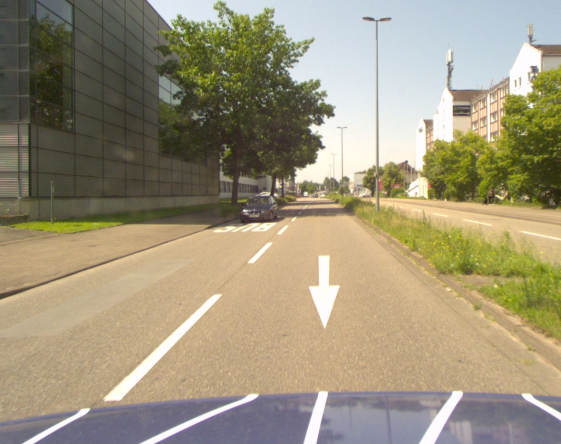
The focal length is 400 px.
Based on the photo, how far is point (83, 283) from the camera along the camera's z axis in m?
8.43

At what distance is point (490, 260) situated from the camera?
6.97 meters

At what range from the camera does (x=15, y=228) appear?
16.9 metres

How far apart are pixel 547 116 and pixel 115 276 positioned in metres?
27.6

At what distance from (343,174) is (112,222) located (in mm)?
39138

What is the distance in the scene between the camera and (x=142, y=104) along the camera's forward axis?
29.2 m

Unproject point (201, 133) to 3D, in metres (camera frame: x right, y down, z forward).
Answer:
(-5.13, -5.99, 27.21)

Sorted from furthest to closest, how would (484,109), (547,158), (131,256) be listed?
(484,109), (547,158), (131,256)

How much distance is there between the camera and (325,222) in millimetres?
19887

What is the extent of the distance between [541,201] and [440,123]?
45732 millimetres

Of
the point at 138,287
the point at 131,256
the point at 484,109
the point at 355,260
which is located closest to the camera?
the point at 138,287

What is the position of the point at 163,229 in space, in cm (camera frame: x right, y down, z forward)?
(-474, 28, 1742)

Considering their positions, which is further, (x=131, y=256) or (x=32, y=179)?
(x=32, y=179)

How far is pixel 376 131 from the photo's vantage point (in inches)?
782

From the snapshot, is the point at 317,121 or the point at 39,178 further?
the point at 317,121

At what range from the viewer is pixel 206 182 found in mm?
45181

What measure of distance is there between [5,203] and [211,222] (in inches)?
343

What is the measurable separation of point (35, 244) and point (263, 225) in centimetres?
944

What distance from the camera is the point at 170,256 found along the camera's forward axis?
11.4m

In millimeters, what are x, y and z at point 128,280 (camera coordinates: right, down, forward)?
(-2969, 1143, 8478)

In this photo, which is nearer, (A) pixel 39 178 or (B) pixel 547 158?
(A) pixel 39 178

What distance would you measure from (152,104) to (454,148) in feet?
105

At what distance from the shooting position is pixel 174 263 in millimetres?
10119
